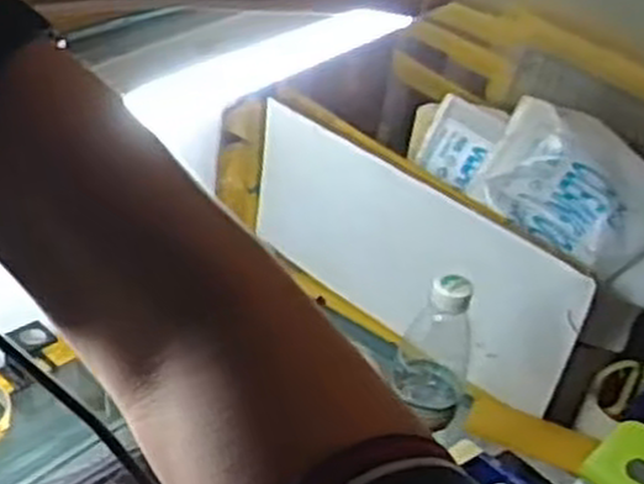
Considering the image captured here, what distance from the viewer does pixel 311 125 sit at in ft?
3.659

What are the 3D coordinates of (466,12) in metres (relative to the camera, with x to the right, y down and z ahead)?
(0.154, -0.251, 1.155)

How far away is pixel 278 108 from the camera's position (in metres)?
1.143

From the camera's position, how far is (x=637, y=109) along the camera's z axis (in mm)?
1026

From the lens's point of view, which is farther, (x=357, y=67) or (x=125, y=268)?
(x=357, y=67)

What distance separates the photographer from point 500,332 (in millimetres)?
1051

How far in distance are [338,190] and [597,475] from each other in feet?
1.341

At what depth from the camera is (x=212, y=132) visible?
3.791 ft

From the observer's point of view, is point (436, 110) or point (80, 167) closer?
point (80, 167)

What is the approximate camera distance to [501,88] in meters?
1.139

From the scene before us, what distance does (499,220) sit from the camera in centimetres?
99.9

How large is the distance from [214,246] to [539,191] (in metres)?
0.734

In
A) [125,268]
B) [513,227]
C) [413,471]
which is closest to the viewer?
[413,471]

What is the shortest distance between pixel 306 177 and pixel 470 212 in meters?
0.232

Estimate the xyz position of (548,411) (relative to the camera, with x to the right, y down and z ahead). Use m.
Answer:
(0.235, 0.182, 1.062)

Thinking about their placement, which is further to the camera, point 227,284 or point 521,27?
point 521,27

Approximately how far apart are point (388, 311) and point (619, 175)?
11.71 inches

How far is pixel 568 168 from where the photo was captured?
38.72 inches

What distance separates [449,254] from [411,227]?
53mm

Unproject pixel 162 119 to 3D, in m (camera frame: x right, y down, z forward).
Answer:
(-0.190, -0.145, 1.146)

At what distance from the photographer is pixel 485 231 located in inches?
39.12

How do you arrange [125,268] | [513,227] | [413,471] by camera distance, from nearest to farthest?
[413,471]
[125,268]
[513,227]

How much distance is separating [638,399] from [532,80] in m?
0.357
